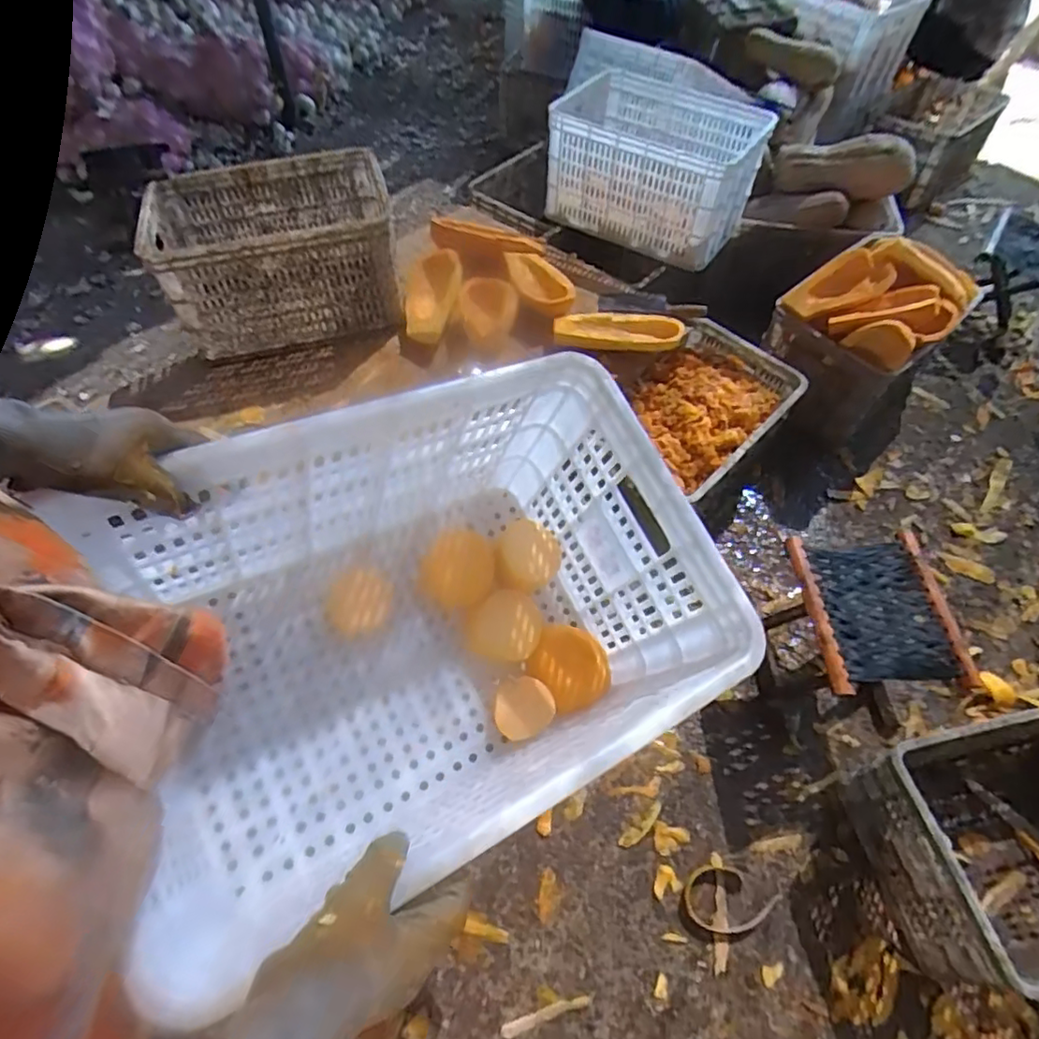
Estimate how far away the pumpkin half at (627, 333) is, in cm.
142.6
